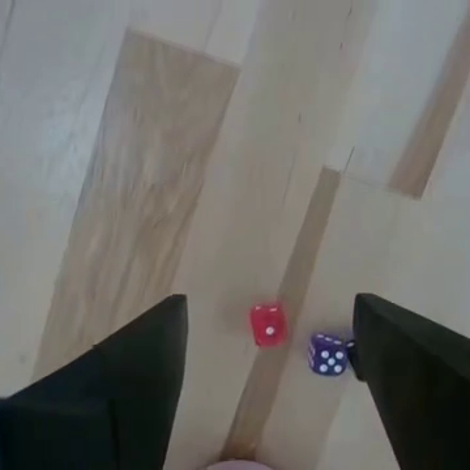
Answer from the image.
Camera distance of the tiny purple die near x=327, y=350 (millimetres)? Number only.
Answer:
173
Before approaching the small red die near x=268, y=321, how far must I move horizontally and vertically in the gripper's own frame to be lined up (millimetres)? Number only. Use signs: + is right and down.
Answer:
[2, 35]
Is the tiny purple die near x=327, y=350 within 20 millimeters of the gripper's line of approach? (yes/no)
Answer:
No
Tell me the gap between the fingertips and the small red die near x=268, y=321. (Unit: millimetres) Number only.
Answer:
64
